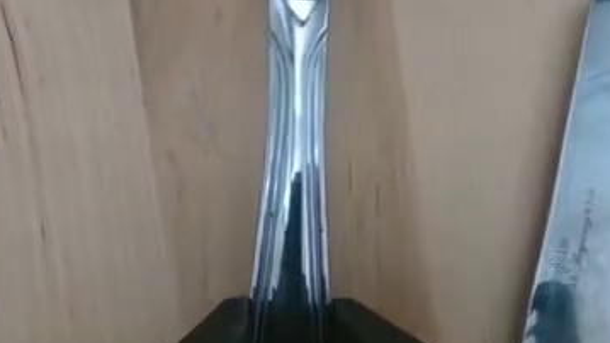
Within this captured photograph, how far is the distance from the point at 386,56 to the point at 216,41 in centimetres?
2.8

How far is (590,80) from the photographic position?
0.094 m

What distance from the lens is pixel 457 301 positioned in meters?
0.091

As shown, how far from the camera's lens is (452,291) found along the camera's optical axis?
91 millimetres

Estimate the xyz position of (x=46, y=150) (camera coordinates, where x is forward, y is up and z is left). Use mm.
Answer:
(88, 4, 43)

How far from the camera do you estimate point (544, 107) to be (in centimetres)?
9.4

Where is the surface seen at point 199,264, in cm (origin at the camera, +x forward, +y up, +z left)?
(8.9, -1.5, 1.8)

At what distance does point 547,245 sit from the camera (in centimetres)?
9.2

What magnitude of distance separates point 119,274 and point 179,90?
32 mm

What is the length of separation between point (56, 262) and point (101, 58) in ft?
0.114

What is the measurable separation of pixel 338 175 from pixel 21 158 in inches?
2.09

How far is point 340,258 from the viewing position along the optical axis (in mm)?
91

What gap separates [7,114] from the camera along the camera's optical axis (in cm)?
8.8

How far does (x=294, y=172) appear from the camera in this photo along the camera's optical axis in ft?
0.298

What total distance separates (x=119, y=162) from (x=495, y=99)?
0.062m

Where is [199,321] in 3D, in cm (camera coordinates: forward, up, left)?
(8.9, -2.5, 1.8)

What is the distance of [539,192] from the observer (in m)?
0.092
